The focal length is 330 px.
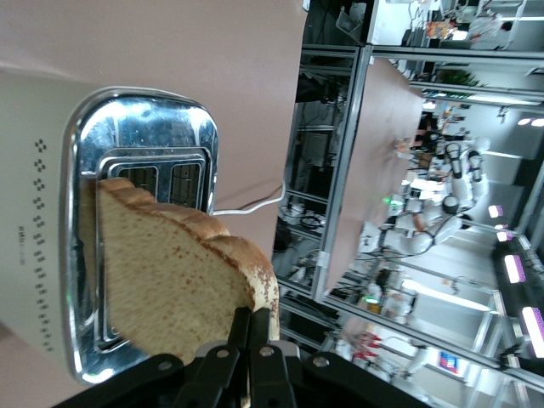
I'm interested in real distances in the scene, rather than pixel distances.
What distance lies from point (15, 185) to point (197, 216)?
15.9 centimetres

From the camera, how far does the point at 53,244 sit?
224 mm

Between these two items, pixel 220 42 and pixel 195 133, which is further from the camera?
pixel 220 42

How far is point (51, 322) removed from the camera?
9.60 inches

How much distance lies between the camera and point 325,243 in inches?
61.03

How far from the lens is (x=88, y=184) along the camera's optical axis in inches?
8.58

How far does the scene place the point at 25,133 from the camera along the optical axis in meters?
0.224

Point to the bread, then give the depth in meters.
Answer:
[170, 271], 0.186 meters

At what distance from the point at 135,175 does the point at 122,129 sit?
1.57 inches

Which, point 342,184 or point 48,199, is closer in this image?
point 48,199

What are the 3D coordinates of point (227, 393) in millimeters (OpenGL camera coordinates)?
(-14, -56, -97)

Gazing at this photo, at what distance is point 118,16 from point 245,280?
1.284ft

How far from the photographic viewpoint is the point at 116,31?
15.37 inches

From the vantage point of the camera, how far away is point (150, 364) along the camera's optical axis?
0.108 meters

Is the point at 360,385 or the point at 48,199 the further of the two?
the point at 48,199

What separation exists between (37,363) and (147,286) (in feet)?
1.087

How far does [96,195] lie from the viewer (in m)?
0.221

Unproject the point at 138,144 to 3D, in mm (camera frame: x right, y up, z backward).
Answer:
(-100, 45, -242)
